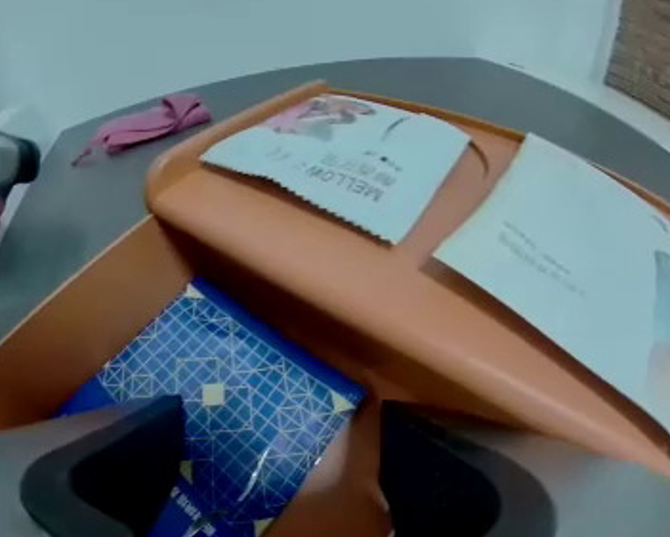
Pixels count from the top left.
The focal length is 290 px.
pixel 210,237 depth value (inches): 3.6
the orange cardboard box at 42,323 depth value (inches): 2.8
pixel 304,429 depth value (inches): 3.9
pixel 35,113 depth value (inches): 11.1
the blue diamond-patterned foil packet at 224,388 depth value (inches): 4.1
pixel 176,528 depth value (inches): 3.0
